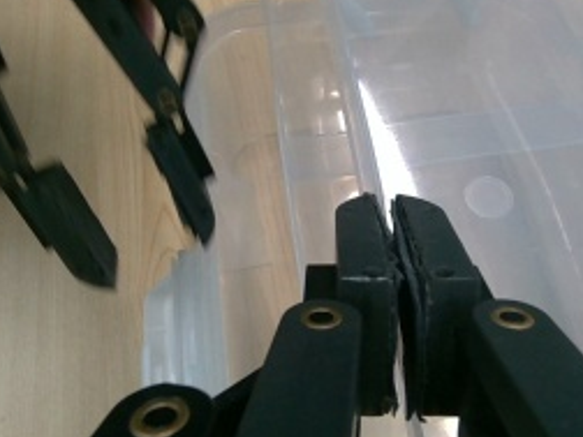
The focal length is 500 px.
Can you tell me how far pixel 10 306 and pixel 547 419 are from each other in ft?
1.01

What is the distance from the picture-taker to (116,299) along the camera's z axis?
0.968ft

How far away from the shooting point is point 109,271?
0.561 ft

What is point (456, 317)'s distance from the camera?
75mm

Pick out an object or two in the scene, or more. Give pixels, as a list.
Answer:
- box [338, 102]

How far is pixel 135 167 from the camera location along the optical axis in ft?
1.10

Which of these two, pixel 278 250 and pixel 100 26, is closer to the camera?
pixel 100 26

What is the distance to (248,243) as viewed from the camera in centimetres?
30.9

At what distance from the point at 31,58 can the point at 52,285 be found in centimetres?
18.6

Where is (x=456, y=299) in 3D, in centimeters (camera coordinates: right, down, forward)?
(2.5, 1.2, 7.4)

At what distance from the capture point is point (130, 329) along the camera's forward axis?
286 mm

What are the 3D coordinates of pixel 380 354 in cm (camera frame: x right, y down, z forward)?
(1.4, 2.1, 7.8)

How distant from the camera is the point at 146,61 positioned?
0.15 metres

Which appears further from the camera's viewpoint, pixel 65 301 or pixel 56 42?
pixel 56 42

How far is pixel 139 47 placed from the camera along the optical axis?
14.5cm

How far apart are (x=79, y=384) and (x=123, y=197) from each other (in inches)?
4.43

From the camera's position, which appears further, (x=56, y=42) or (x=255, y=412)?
(x=56, y=42)

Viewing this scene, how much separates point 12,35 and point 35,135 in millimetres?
103
